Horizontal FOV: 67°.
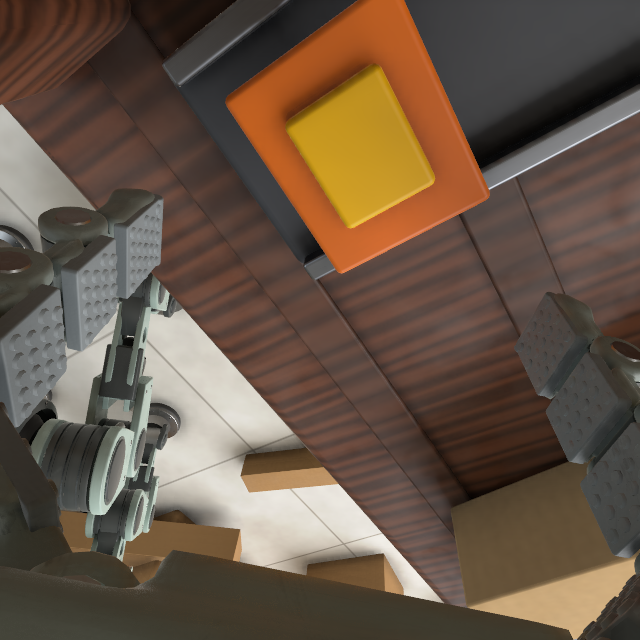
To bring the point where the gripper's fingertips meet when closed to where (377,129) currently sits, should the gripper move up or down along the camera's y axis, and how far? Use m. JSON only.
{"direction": "up", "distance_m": 0.035}

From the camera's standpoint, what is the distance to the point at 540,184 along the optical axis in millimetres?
224

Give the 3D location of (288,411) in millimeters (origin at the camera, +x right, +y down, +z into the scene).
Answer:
(-21, 60, 317)

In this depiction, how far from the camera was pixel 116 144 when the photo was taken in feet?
0.75

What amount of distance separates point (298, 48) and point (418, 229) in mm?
57

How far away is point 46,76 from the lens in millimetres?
182

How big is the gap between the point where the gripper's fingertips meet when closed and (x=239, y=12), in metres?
0.10

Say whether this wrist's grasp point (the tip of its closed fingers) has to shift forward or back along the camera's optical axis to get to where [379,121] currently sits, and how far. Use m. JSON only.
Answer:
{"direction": "back", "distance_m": 0.028}

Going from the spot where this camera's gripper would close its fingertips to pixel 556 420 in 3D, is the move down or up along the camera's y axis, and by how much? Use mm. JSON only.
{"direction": "down", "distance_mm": 40}

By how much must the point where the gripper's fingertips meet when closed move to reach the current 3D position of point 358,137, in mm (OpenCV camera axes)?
(1, -33, -25)

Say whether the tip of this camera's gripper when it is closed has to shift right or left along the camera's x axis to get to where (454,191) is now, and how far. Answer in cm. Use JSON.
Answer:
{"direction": "right", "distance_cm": 2.8}

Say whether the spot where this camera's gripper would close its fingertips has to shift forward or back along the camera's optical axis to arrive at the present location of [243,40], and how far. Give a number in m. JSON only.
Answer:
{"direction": "forward", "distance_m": 0.027}

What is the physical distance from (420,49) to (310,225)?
53 mm

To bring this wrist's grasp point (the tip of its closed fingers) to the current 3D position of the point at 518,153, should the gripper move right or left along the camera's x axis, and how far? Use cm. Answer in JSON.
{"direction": "right", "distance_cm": 6.5}

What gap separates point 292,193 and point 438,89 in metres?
0.05

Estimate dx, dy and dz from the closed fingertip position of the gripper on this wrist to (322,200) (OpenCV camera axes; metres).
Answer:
(-0.009, -0.020, -0.011)

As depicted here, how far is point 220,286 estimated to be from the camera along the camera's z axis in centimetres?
26.8

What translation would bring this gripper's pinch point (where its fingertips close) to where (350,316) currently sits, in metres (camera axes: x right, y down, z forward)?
(0.008, 0.012, 0.123)

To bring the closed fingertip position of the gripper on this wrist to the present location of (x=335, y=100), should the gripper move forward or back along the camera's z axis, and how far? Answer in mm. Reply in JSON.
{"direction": "back", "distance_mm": 30}

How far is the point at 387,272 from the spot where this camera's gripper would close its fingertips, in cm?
11.0
